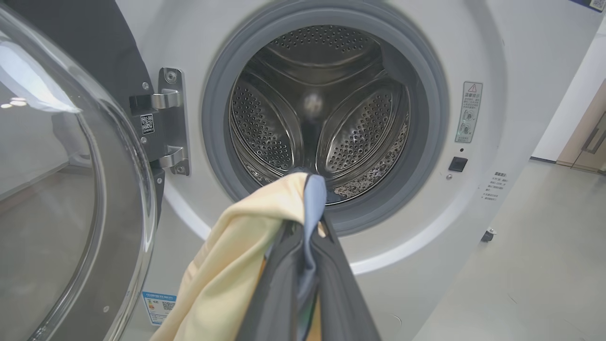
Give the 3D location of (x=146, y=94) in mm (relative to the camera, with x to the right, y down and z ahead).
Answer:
(-162, -72, 236)

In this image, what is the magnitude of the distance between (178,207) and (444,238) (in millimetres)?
423

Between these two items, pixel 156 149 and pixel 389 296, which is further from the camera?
pixel 389 296

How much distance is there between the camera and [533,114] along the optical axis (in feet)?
0.948

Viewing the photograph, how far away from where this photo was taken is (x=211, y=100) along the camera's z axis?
28.6cm

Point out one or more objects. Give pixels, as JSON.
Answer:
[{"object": "cloth", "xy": [236, 264]}]

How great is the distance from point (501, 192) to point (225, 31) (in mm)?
440

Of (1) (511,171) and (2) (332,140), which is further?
(2) (332,140)

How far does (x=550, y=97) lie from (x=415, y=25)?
203 millimetres

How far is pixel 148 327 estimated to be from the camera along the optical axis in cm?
40.9

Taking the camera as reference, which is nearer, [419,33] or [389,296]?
[419,33]

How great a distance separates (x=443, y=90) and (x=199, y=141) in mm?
329

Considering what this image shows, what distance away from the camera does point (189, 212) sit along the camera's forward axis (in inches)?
13.98

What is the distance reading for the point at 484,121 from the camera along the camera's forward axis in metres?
0.309

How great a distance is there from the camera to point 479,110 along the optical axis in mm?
304

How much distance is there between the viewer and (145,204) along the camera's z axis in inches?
6.53

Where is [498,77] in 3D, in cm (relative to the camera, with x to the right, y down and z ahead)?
(24.5, -10.7, 27.9)

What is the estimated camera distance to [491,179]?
1.086ft
